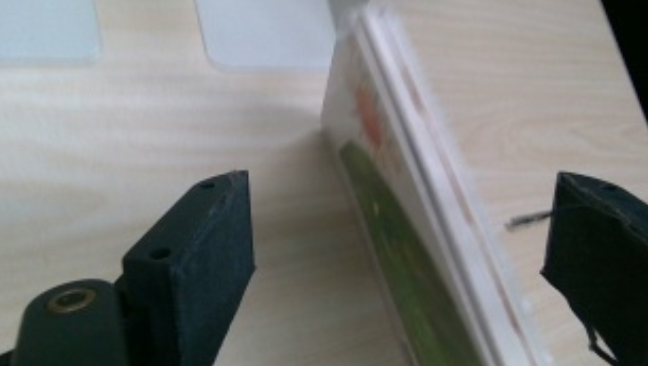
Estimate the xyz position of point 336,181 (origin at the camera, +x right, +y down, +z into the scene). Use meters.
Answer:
(0.007, -0.001, 0.255)

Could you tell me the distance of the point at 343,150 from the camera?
0.24 meters

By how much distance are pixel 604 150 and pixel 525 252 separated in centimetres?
16.9

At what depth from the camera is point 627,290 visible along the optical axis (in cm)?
7.4

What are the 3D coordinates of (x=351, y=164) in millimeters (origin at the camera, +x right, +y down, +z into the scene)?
(15, -9, 236)

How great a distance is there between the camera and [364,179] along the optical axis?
22.3 centimetres

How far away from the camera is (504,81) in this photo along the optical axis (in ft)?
1.18

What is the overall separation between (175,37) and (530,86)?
286mm

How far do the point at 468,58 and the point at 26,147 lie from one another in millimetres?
288

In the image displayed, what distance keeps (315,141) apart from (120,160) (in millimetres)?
99

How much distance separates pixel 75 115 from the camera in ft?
0.67

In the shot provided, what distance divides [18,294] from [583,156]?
1.314ft

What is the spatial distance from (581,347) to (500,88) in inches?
7.89

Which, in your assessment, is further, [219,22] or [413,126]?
[219,22]

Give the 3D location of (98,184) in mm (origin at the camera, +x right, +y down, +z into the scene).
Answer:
(-94, 0, 199)

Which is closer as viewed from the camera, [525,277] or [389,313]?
[389,313]

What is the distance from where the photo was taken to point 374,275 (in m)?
0.25

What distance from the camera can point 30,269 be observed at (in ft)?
0.59

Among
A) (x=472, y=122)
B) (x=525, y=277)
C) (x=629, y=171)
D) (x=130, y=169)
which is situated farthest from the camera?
(x=629, y=171)

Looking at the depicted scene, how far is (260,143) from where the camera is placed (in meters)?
0.24

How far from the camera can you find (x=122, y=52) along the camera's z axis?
221 millimetres

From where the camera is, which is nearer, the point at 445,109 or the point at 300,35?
the point at 300,35

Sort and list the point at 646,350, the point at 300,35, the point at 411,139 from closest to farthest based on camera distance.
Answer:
the point at 646,350, the point at 411,139, the point at 300,35
